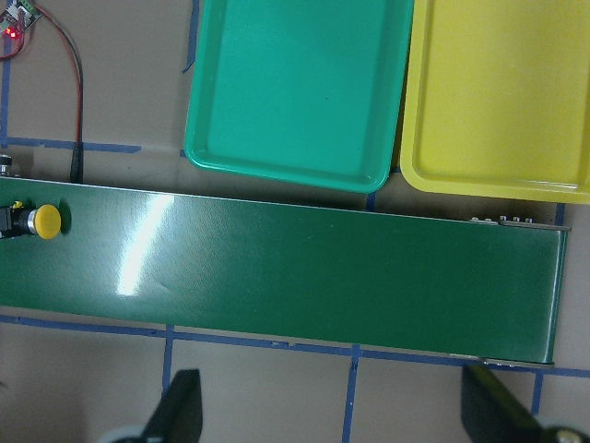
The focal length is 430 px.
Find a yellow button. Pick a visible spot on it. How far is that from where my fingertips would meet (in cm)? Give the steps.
Where the fingertips would meet: pixel (328, 376), depth ≈ 16.0 cm
Yellow button: pixel (48, 219), depth ≈ 47.9 cm
Ahead = object depth - fingertip depth = 47.9 - 16.0 = 31.9 cm
Right of the fingertips ≈ -29.0 cm
Down from the fingertips ≈ -6.0 cm
Straight-line distance = √(ahead² + right² + down²) = √(31.9² + (-29.0)² + (-6.0)²) = 43.5 cm
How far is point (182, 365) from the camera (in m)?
0.56
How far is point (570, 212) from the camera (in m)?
0.54
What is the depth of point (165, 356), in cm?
56.6
